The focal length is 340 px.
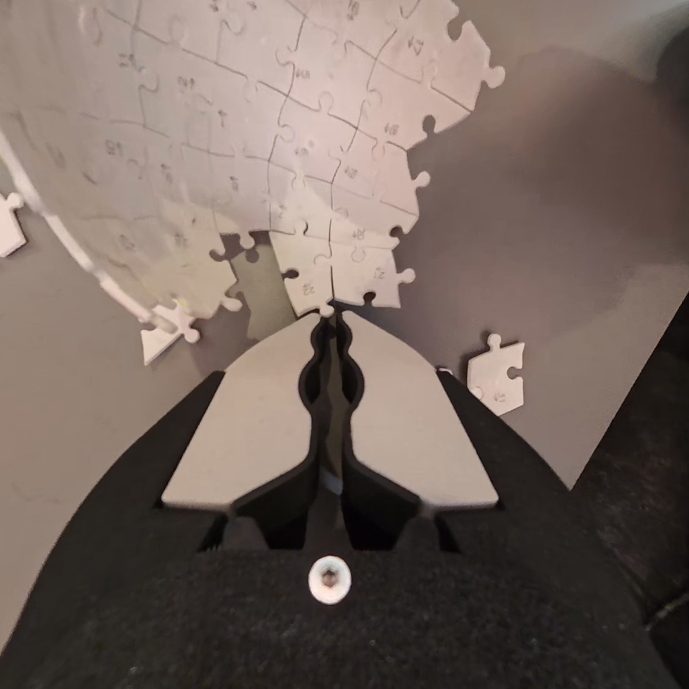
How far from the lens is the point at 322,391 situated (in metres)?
0.142

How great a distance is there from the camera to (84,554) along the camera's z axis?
2.14 inches

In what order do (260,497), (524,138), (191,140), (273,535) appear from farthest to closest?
1. (524,138)
2. (273,535)
3. (191,140)
4. (260,497)

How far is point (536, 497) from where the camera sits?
6.5cm

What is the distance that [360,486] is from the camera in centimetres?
7.0

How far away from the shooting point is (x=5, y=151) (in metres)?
0.060

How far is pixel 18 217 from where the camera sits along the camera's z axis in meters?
0.139

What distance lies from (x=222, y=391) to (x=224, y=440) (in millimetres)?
16

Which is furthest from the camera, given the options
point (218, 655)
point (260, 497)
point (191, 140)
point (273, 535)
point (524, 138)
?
point (524, 138)

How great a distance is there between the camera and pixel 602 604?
51mm

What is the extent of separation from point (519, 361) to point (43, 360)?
196 millimetres

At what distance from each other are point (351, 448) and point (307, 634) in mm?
33

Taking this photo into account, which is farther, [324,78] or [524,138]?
[524,138]

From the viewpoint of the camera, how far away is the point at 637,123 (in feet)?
0.562

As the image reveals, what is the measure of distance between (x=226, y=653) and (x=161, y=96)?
0.133 metres

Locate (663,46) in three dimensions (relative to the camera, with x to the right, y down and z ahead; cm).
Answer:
(16.1, -15.1, 17.8)

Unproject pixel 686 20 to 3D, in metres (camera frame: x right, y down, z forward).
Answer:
(0.176, -0.167, 0.181)

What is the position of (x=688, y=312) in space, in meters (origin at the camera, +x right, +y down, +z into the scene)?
(0.190, -0.017, 0.195)

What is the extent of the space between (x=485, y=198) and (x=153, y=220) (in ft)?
0.455

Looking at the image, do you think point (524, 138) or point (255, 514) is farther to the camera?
point (524, 138)

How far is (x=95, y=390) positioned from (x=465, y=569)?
0.144 m

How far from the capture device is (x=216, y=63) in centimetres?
10.7
